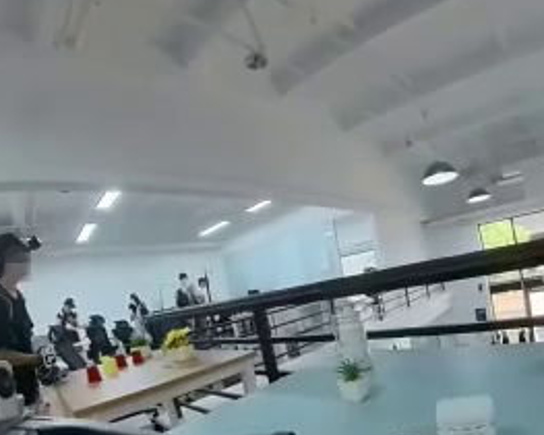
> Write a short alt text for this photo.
A tilted view of a bright, white-walled indoor space with tables, small potted plants, colorful cups and a dark railing.
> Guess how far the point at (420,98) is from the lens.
4.37 m.
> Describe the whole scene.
The photo shows a large, bright room with a high white ceiling, hanging lamps and a dark railing running across it. In front is a pale blue-green tabletop with a small potted plant, and beyond it a wooden table holds red and yellow cups and yellow flowers. A person in dark clothing stands at the left, and a few more people are in the background.
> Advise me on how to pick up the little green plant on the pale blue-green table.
Grip the white pot gently, not the leaves.
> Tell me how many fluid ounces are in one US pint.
16 US fluid ounces.
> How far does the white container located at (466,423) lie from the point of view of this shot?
0.26 m.
